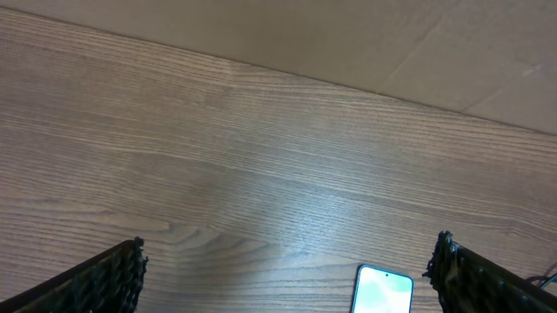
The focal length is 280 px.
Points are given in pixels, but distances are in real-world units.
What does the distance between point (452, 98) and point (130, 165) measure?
1.568 feet

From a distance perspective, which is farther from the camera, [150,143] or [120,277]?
[150,143]

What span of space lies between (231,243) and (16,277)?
26.0 cm

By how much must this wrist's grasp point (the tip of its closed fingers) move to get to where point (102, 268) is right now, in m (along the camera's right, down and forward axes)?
(-0.042, -0.007, -0.028)

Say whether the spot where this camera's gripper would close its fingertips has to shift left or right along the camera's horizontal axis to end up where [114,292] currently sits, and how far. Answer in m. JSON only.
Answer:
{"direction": "left", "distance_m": 0.043}

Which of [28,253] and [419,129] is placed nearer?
[28,253]

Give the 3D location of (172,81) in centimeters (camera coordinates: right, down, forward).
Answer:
(-15.9, -11.3, 42.1)

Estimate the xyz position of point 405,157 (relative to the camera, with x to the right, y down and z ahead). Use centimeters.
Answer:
(19.0, 0.1, 42.7)

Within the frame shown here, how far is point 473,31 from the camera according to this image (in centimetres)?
30.4

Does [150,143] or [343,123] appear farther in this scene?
[343,123]

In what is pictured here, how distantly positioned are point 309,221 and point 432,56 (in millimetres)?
264

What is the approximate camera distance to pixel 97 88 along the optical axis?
0.407 meters

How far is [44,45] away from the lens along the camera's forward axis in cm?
41.5

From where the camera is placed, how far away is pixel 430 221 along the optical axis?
407 millimetres

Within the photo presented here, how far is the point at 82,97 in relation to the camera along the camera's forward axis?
0.402 m

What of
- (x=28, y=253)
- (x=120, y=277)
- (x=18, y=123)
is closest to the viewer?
(x=120, y=277)

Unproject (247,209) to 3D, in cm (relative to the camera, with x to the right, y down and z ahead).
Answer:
(-4.3, 7.2, 38.6)

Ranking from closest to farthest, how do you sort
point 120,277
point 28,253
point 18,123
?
point 120,277
point 28,253
point 18,123

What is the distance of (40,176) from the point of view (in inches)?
14.59

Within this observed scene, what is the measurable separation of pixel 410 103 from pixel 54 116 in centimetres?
52.7

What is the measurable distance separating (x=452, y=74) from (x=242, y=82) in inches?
11.56

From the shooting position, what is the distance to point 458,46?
0.328m

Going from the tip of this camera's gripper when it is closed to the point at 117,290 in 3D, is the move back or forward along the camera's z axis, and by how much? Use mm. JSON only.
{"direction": "back", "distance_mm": 20}

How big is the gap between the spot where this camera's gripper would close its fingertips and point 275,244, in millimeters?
296

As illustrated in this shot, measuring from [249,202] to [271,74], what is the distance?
0.199 m

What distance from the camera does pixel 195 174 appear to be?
39.1 cm

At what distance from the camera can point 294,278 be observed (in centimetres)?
37.1
